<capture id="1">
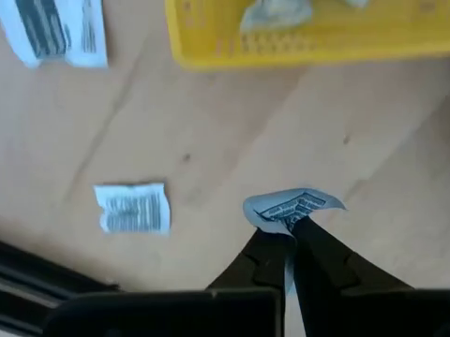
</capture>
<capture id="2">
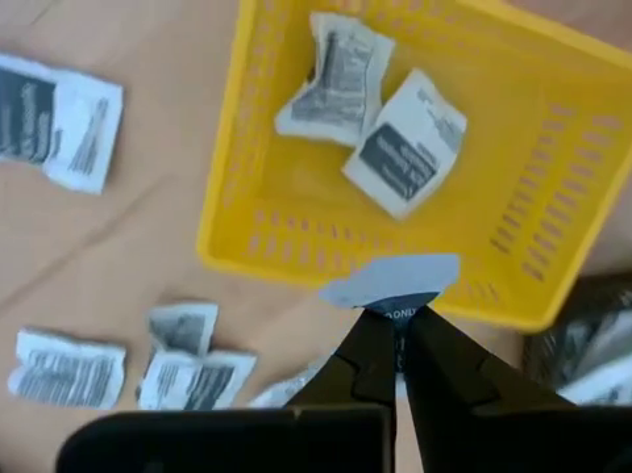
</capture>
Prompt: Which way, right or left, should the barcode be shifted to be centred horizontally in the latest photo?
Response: right

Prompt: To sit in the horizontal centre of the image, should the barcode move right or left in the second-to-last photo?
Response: right

